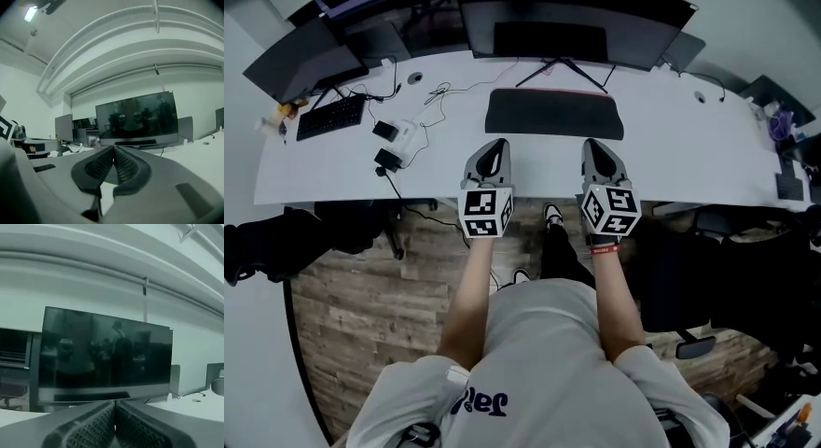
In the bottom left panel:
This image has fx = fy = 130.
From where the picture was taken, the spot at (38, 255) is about 81.6 centimetres away.
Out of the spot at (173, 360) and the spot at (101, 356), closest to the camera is the spot at (101, 356).
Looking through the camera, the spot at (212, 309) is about 166.8 centimetres away.
